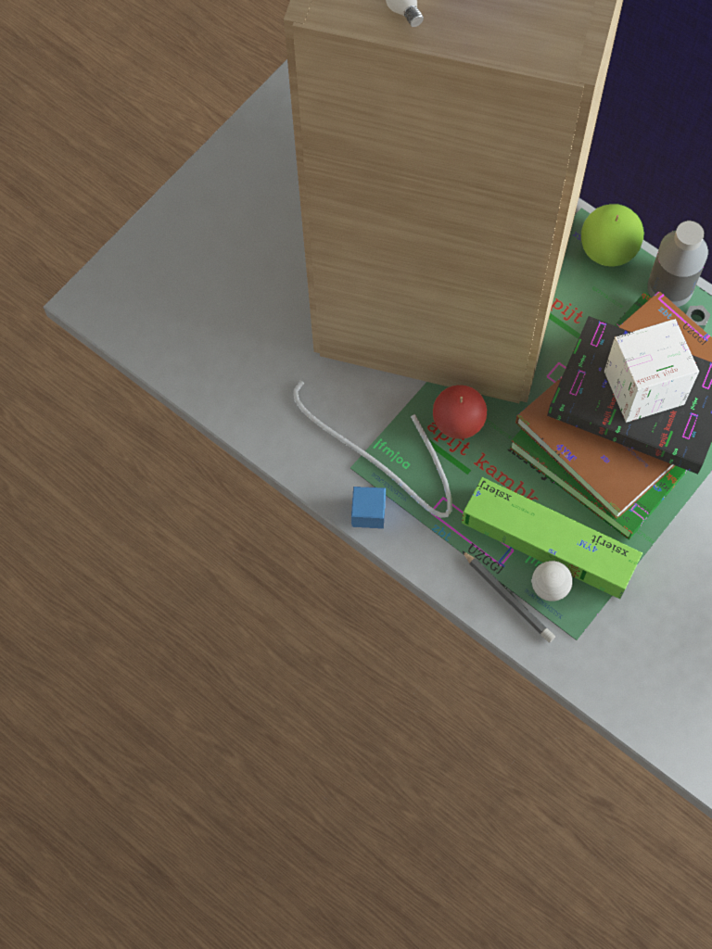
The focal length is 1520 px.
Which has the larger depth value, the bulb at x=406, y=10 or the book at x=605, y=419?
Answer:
book
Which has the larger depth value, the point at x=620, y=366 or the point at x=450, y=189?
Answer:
point at x=620, y=366
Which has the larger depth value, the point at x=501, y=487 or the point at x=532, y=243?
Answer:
point at x=501, y=487
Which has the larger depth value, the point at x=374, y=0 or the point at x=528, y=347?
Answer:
point at x=528, y=347
